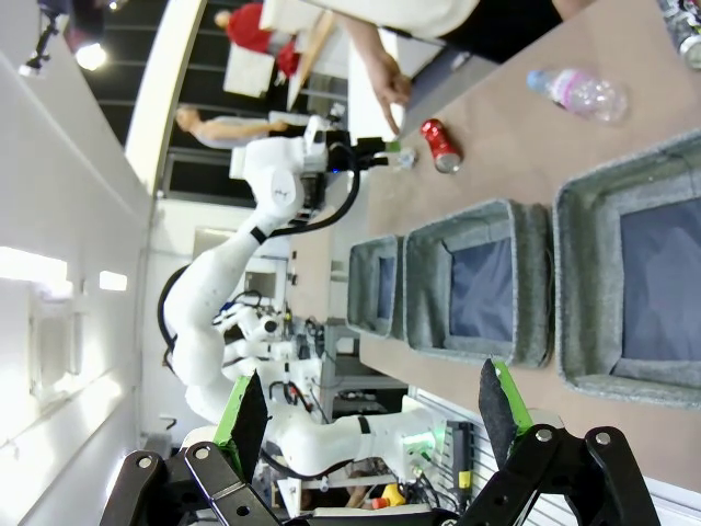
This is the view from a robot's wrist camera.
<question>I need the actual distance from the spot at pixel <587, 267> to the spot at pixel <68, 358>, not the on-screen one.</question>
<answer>3.472 m</answer>
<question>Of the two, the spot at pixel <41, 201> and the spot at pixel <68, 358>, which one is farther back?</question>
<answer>the spot at pixel <68, 358></answer>
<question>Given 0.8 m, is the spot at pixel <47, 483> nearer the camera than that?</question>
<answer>no</answer>
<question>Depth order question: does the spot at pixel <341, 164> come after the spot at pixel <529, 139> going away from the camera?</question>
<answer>yes</answer>
